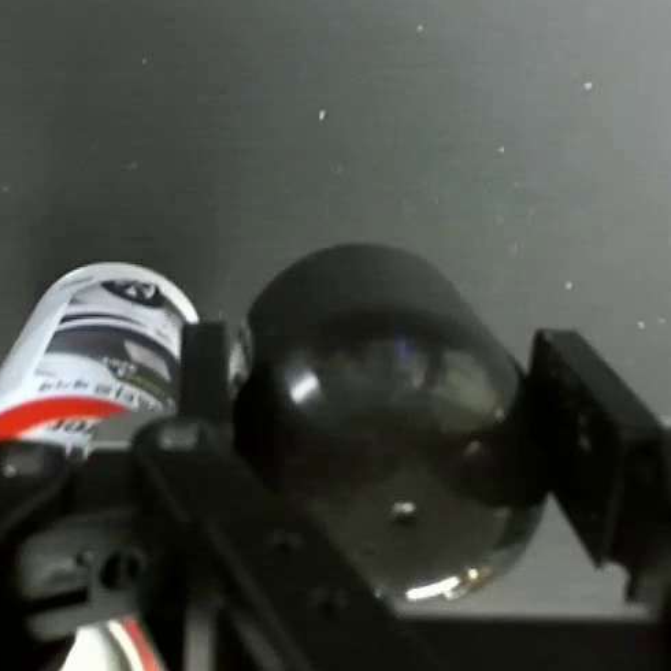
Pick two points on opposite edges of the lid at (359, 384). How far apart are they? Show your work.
Actual size ≈ 6.1 cm
Opposite edges: (269, 285), (517, 558)
Size in the image = √((517 - 269)² + (558 - 285)²) = 369 px
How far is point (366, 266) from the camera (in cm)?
18.1
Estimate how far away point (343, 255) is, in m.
0.188
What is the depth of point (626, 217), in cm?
27.8
